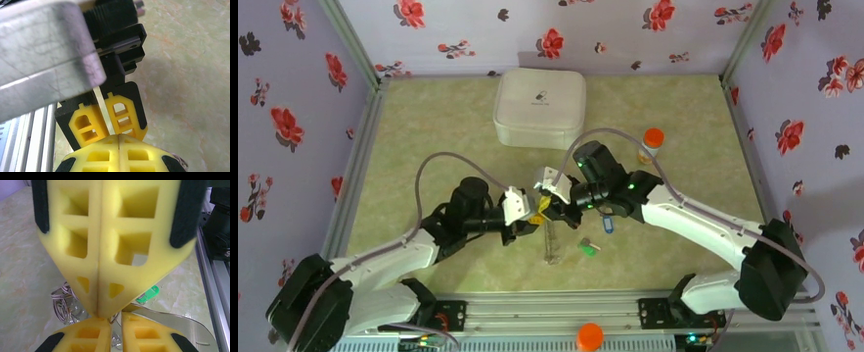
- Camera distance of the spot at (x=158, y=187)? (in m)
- 0.03 meters
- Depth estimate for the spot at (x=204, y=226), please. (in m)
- 0.36 meters
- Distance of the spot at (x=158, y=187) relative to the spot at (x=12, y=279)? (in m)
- 0.35 meters
